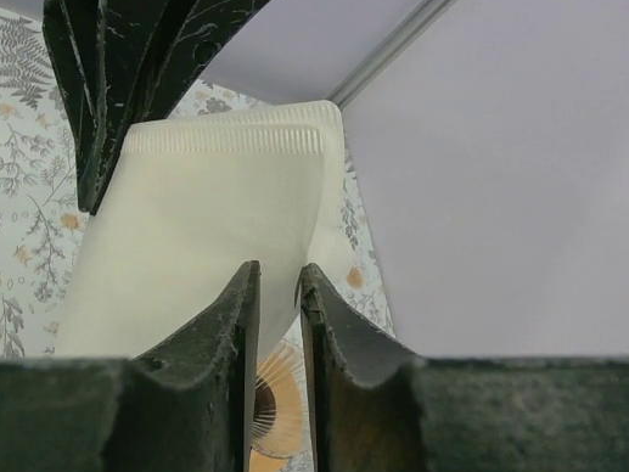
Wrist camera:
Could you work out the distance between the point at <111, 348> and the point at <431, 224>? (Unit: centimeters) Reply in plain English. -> The distance separating the point at <111, 348> and the point at <431, 224> is roughly 67.6 centimeters.
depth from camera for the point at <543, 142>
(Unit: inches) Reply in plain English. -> The estimated depth of the point at <543, 142> from the camera is 26.0 inches.
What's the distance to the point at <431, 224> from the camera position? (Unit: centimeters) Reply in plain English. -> From where the picture was taken, the point at <431, 224> is about 79.0 centimeters away.
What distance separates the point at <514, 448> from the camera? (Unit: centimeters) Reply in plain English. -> The camera is separated from the point at <514, 448> by 3.1 centimeters.
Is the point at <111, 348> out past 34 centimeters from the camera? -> No
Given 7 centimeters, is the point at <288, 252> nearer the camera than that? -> No
